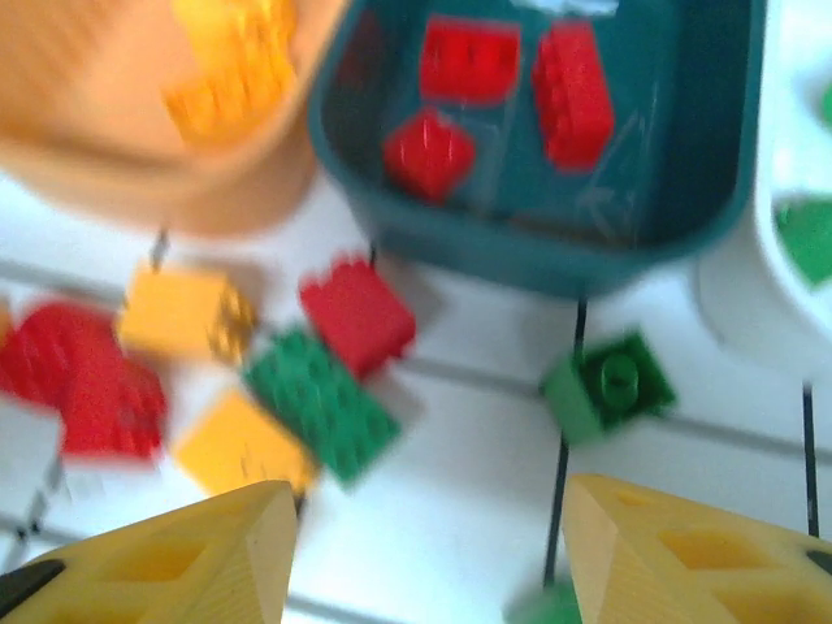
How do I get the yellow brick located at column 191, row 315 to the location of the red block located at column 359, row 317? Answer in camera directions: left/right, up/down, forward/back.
right 2.6 inches / down 0.0 inches / back 0.0 inches
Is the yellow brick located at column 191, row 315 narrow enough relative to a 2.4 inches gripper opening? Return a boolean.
true
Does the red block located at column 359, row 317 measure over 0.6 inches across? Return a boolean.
true
